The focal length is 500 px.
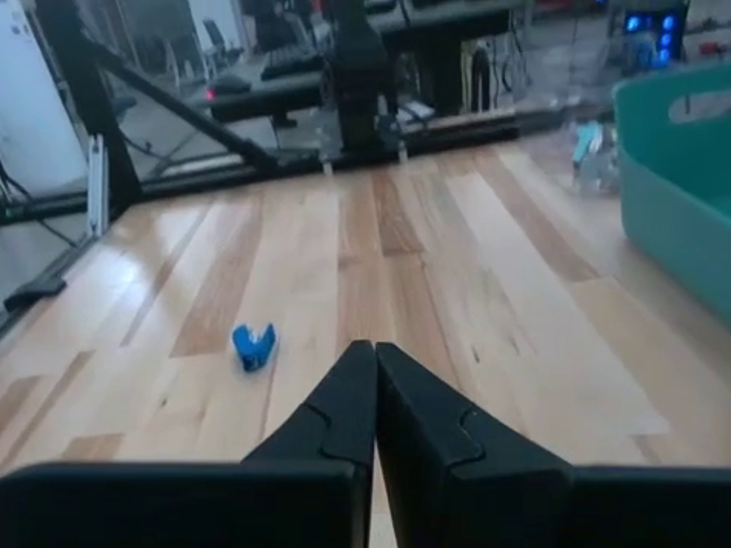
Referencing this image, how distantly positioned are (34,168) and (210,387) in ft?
13.201

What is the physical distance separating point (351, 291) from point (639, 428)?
0.232 meters

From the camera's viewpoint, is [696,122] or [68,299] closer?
[696,122]

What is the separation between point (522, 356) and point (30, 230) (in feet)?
2.410

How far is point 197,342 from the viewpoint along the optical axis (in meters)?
0.392

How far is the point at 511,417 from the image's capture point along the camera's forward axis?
0.285 metres

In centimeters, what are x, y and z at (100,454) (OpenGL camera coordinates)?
(-16.5, -11.3, -29.8)

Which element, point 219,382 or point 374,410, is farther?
point 219,382

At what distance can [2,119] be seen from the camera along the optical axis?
334.8 cm

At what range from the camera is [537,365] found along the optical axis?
0.319 m

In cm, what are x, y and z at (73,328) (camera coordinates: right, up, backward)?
(-26.8, -5.0, -43.9)

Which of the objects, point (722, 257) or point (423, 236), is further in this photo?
point (423, 236)

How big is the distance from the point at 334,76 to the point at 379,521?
1.829 feet

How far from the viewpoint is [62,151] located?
351.6 cm

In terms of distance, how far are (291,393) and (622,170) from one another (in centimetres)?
30.2

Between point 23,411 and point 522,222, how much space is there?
0.452m

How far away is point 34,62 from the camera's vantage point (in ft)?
10.794

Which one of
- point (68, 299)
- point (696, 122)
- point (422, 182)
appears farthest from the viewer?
point (422, 182)

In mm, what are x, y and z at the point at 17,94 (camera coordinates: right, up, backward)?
(-2437, 1257, -3322)

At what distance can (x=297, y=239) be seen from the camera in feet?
1.762

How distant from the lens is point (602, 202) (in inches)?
19.85

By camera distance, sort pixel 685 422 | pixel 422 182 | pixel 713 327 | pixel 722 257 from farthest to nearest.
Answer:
pixel 422 182
pixel 713 327
pixel 722 257
pixel 685 422

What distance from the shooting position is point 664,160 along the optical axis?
1.443 feet
